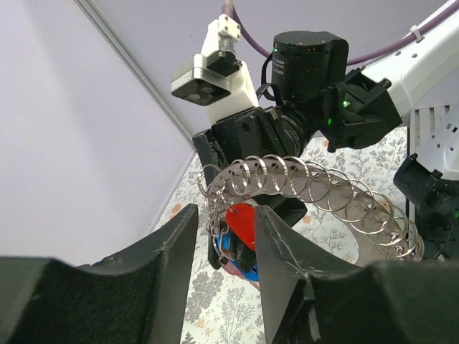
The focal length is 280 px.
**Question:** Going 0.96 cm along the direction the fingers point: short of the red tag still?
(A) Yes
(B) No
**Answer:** (A)

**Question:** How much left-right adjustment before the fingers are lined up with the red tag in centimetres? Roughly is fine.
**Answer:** Right 1 cm

